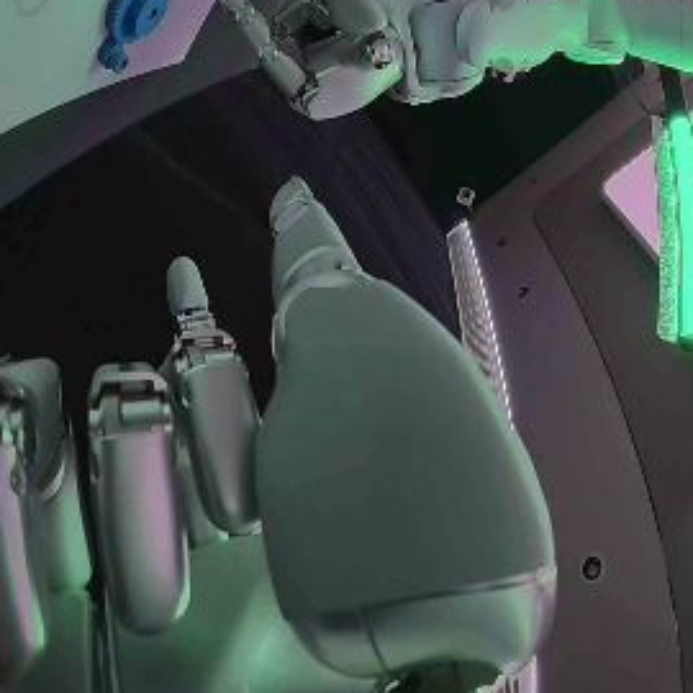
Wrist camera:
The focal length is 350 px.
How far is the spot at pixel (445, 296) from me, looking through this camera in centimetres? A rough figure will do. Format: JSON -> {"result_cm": 274}
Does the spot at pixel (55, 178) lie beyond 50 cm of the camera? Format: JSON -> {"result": false}
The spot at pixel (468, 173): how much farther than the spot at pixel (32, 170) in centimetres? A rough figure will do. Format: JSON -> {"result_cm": 274}
